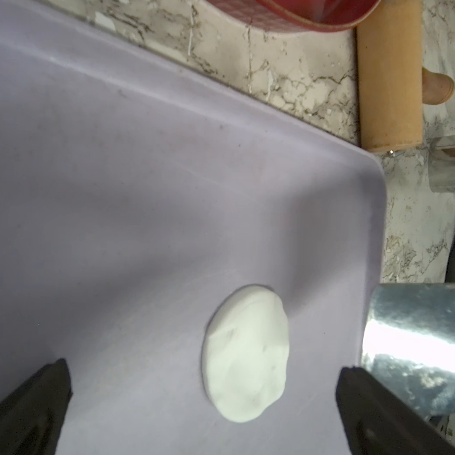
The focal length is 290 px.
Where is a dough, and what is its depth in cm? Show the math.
Position in the image: (247, 333)
Opposite edges: (243, 422), (247, 286)
Apparent size = √((247 − 243)² + (422 − 286)²) = 136 px
Physical size ≈ 6.9 cm
Distance from the camera = focal length × physical size / apparent size = 290 × 6.9 / 136 = 14.7 cm
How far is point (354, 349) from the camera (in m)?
0.24
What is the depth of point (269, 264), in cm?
16.5
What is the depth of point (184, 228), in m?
0.13
